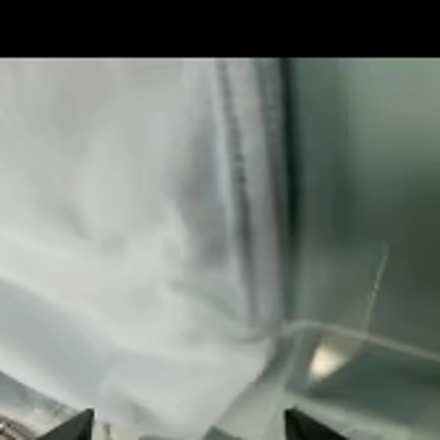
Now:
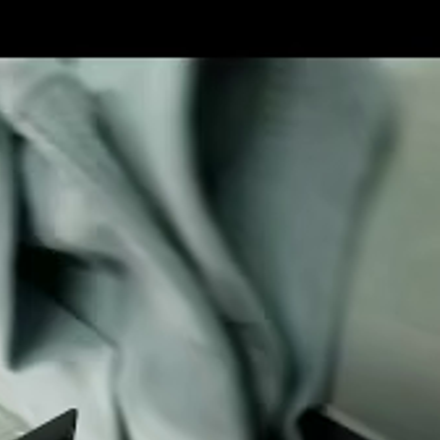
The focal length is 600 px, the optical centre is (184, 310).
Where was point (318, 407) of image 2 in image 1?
moved
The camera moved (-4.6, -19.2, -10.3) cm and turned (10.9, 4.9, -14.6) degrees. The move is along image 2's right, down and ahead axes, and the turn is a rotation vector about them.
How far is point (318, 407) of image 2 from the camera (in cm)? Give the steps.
In image 1: it moved, so can't triangulate
Depth by eye ≈ 17.1 cm
